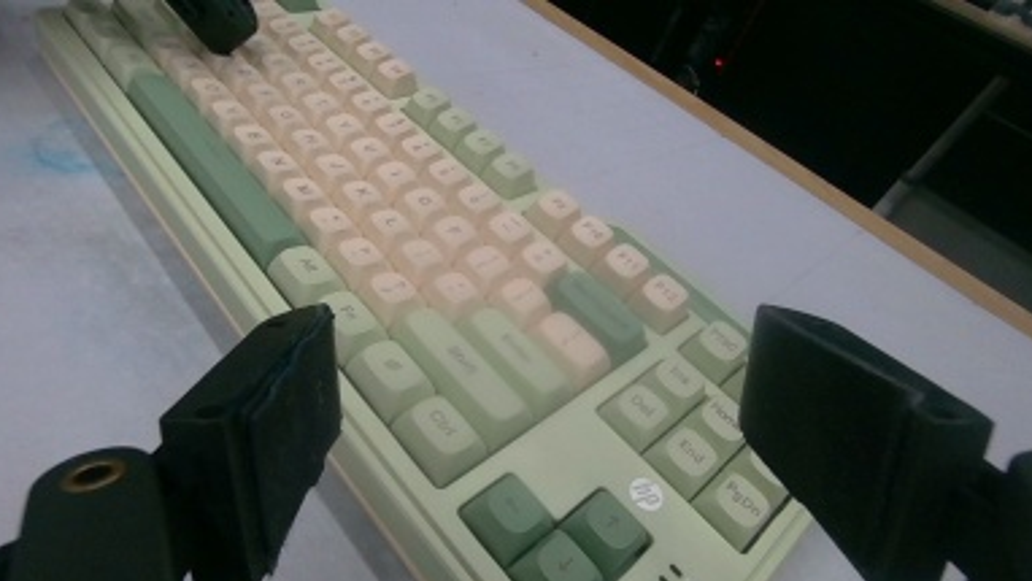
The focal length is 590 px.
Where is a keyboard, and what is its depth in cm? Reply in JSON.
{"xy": [587, 520], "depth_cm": 15.3}
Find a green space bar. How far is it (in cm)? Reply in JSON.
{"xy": [258, 222], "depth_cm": 19.8}
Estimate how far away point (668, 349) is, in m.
0.209
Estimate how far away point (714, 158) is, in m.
0.410
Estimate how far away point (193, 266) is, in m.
0.205
